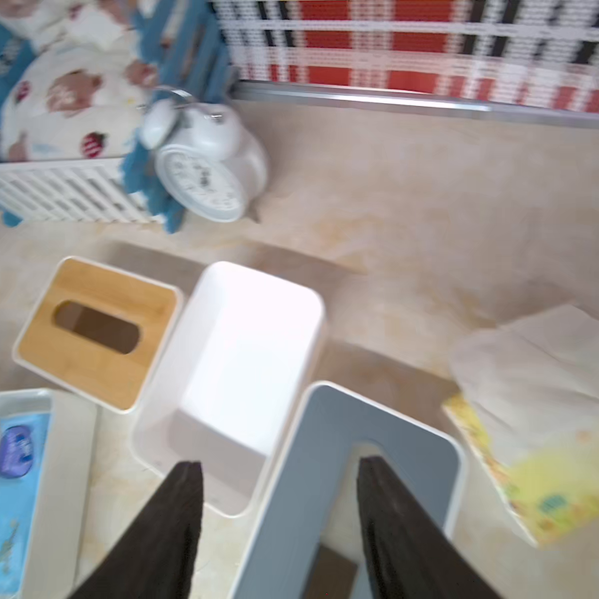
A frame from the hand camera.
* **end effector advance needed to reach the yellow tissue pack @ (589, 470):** 11 cm
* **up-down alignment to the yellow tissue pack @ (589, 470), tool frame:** 13 cm down
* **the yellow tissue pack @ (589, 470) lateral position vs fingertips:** 24 cm right
